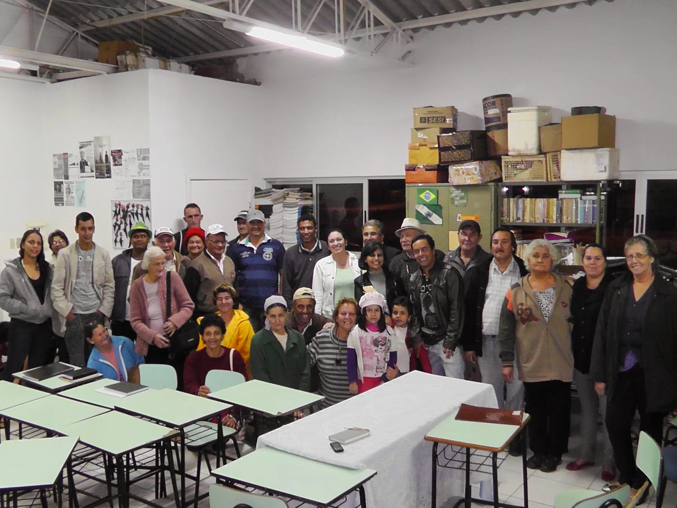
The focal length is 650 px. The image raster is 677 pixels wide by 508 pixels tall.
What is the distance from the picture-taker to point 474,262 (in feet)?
16.2

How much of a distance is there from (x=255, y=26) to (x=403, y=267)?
2251 mm

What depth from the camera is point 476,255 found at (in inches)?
196

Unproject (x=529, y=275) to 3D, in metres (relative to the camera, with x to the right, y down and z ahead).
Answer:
(1.32, 0.15, 4.52)

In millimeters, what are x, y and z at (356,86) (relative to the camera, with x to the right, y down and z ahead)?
(220, -2000, 7809)

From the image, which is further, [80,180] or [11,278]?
[80,180]

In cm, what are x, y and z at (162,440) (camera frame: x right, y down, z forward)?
(-90, 95, 335)

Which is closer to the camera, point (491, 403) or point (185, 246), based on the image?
point (491, 403)

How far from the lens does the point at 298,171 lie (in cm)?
841

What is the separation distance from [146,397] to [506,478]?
2417 millimetres

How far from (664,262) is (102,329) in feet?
16.1

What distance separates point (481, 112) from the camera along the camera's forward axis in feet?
22.6

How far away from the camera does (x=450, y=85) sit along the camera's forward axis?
7090mm

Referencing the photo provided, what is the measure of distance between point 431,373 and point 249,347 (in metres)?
1.38

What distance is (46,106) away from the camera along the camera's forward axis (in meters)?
8.33

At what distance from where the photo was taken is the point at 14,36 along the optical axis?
7734 mm

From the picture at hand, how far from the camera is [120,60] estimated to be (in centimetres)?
758

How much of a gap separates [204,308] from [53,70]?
456 centimetres

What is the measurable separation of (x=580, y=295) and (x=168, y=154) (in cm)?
495

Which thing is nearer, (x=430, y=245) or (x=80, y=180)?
(x=430, y=245)

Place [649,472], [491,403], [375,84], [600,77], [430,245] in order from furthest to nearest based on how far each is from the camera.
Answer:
1. [375,84]
2. [600,77]
3. [430,245]
4. [491,403]
5. [649,472]

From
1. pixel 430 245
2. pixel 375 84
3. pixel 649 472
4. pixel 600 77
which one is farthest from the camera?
pixel 375 84

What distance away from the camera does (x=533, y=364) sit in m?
4.42
